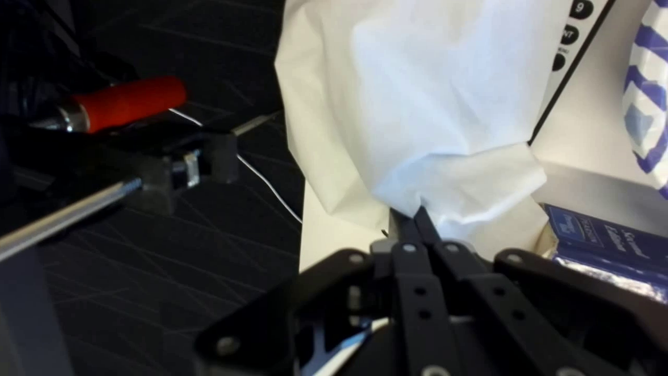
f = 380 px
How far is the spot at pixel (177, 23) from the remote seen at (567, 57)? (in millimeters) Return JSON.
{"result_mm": 1059}
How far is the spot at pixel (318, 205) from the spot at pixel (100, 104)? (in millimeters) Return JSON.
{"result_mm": 132}
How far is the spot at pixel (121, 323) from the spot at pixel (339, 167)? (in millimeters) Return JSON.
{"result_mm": 1728}
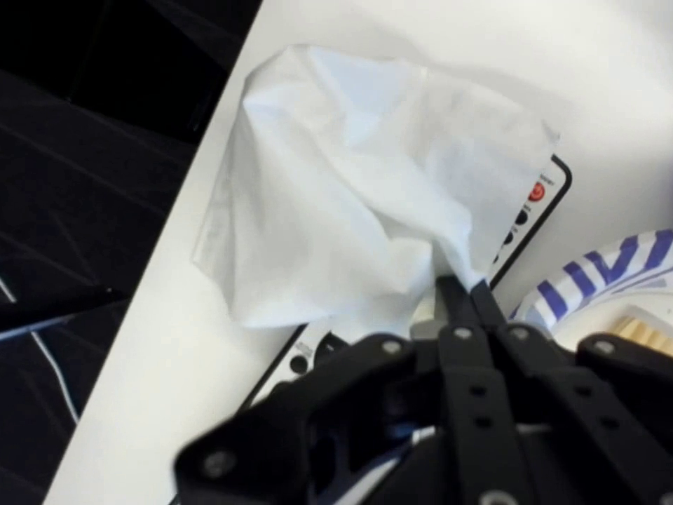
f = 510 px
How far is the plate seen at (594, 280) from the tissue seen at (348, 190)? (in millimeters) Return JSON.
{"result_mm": 90}
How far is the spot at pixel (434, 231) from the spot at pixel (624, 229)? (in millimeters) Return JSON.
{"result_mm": 94}
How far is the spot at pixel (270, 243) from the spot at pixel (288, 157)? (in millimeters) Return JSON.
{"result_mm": 28}
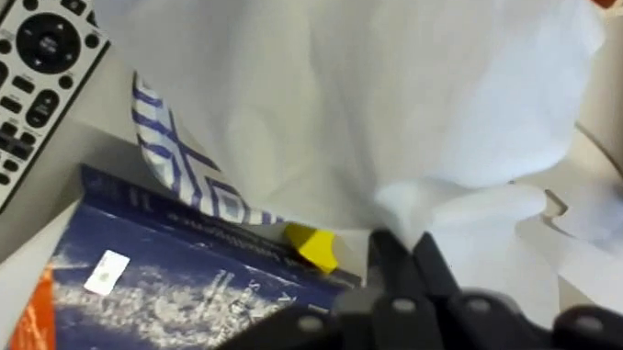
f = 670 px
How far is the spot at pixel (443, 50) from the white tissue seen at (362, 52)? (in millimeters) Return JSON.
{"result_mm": 18}
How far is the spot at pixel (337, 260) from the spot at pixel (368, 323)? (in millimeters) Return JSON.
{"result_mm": 305}
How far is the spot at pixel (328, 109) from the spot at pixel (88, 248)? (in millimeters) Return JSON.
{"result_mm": 240}
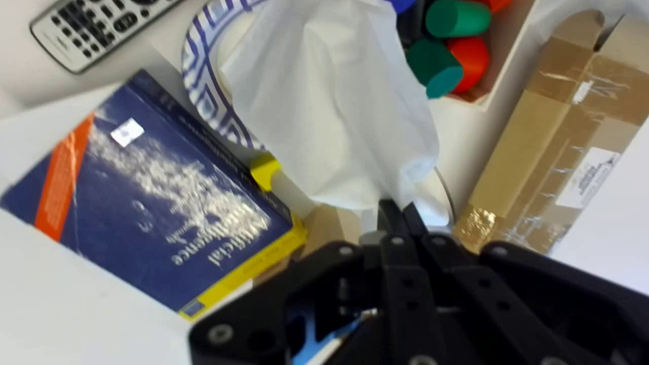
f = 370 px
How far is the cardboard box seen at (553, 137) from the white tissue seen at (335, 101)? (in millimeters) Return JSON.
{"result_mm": 322}
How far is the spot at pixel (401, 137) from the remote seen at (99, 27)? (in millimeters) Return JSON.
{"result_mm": 294}
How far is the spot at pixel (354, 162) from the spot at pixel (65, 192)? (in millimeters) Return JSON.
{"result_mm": 321}
